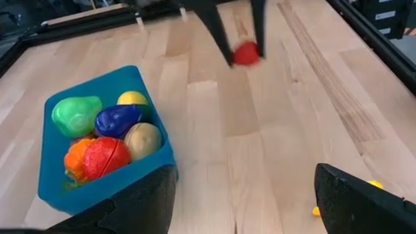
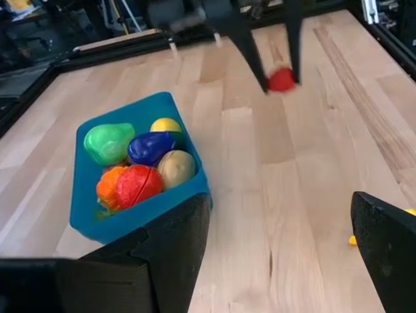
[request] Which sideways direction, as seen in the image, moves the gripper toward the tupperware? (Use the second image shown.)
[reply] left
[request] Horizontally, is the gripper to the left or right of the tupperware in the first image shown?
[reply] right
